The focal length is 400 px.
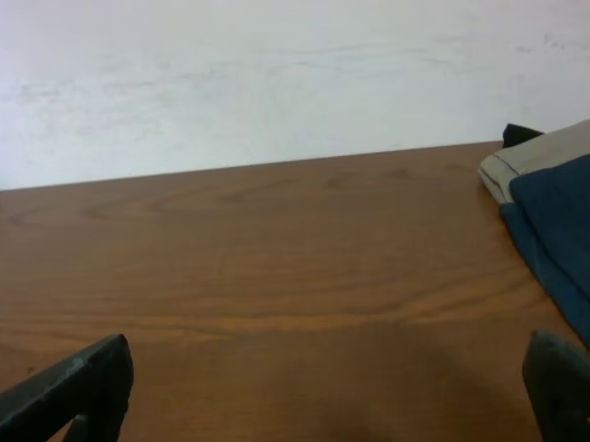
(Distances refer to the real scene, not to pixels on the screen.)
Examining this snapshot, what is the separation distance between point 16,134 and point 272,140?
37.4 centimetres

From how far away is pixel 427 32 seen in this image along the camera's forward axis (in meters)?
0.492

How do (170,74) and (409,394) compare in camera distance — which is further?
(170,74)

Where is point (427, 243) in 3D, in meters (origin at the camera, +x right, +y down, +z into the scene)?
(0.131, 0.023, 0.387)

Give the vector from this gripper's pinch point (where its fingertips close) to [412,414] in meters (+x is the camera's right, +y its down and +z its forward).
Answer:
(0.067, 0.087, 0.150)

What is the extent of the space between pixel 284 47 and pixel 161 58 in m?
0.163

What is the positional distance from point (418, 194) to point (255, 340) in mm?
266

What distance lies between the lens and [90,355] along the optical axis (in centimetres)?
8.4

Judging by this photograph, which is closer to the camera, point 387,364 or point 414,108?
point 387,364

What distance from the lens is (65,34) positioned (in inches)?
20.84

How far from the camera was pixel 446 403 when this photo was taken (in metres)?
0.247

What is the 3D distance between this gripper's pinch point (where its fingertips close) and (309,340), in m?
0.222

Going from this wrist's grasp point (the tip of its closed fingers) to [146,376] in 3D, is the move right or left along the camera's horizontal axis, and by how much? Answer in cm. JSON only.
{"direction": "left", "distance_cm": 11.7}

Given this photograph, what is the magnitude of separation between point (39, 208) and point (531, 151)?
65.3 cm

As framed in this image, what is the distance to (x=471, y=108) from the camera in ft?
1.770

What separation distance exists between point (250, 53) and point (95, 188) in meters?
0.311

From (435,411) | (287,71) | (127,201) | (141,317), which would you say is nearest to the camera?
(435,411)

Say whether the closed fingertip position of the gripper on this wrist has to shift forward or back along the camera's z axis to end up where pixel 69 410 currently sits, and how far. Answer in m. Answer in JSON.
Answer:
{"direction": "back", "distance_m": 0.018}

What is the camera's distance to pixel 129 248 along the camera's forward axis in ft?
1.520

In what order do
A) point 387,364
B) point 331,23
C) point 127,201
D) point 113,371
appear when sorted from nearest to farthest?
1. point 113,371
2. point 387,364
3. point 331,23
4. point 127,201

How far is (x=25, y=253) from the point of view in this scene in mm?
487

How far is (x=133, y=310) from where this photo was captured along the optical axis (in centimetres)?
37.4

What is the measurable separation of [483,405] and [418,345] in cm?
6.0

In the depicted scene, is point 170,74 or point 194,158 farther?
point 194,158

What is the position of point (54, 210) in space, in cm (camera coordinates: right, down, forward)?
(-33.3, -1.5, 57.8)

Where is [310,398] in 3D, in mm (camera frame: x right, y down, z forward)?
(11, 119, 267)

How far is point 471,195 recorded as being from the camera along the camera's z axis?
449 millimetres
